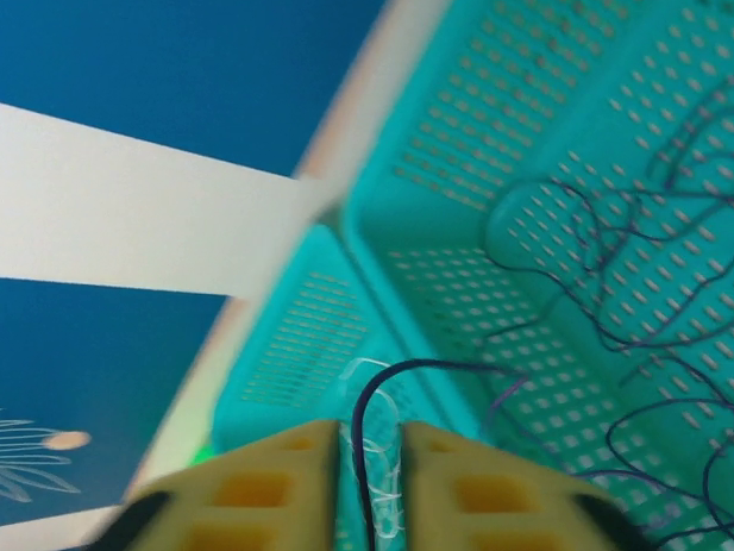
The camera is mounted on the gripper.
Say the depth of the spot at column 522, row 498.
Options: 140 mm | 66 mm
66 mm
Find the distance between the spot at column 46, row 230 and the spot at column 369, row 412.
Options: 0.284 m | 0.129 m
0.284 m
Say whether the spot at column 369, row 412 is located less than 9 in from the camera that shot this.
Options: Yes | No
No
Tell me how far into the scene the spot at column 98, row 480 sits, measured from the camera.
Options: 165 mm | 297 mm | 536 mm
536 mm
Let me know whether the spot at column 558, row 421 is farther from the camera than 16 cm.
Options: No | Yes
Yes
